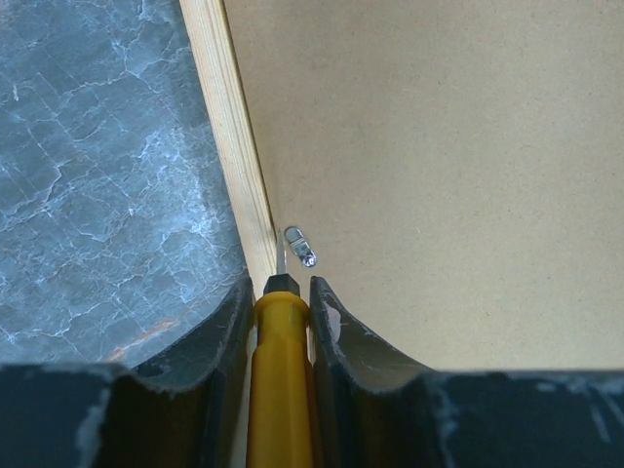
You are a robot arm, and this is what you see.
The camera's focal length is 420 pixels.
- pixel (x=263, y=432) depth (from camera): 8.9 centimetres.
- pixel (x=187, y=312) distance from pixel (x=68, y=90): 12.3 centimetres.
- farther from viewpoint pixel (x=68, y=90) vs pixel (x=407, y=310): Pixel (x=407, y=310).
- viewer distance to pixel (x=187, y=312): 22.5 centimetres.
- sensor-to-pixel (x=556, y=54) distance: 19.6 centimetres.
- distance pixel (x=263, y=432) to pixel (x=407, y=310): 15.2 centimetres.
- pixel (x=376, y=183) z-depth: 20.5 centimetres.
